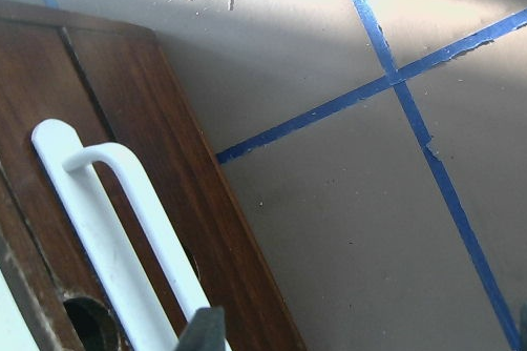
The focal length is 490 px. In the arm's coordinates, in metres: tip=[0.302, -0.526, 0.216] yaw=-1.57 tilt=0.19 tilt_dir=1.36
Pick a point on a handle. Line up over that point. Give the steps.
Handle: pixel (68, 162)
Going straight down, the gripper lands at: (402, 195)
Error right in the image ≈ -0.150 m
Error up in the image ≈ 0.044 m
Image right, in the arm's axes = (cos(yaw), sin(yaw)) = (cos(-1.57), sin(-1.57)) = (0.001, -1.000)
Image up, in the arm's axes = (-sin(yaw), cos(yaw)) = (1.000, 0.001)
Move = error right · image right + error up · image up = -0.150 · (0.001, -1.000) + 0.044 · (1.000, 0.001) = (0.044, 0.150) m
New position = tip + move = (0.302, -0.526) + (0.044, 0.150) = (0.346, -0.376) m
Length of the move = √(0.044² + 0.150²) = 0.156 m
Lined up already (within 0.02 m)? 0.156 ≥ 0.02, so no
